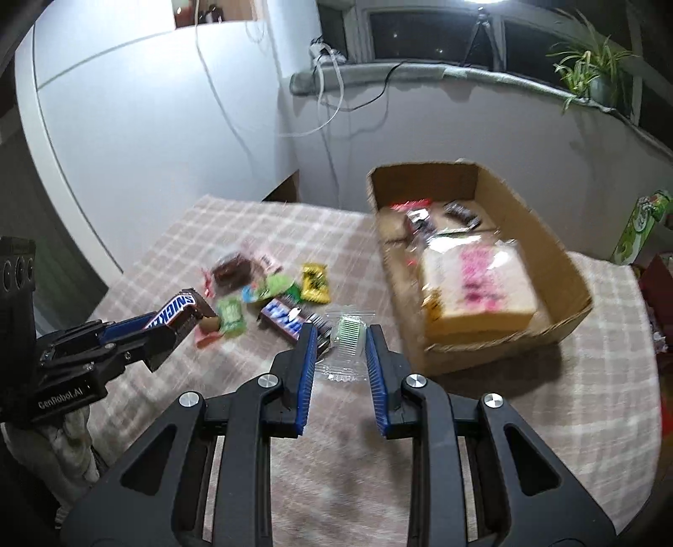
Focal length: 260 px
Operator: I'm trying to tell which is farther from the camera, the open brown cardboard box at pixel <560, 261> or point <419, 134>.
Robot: point <419, 134>
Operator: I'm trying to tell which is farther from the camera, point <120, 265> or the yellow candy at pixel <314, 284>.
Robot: point <120, 265>
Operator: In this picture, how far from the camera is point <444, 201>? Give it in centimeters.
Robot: around 35.1 centimeters
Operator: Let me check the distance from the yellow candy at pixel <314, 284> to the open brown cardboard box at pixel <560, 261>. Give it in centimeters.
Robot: around 25.0 centimeters
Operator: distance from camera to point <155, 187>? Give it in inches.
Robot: around 15.5 inches
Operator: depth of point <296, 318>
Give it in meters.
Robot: around 0.225 meters
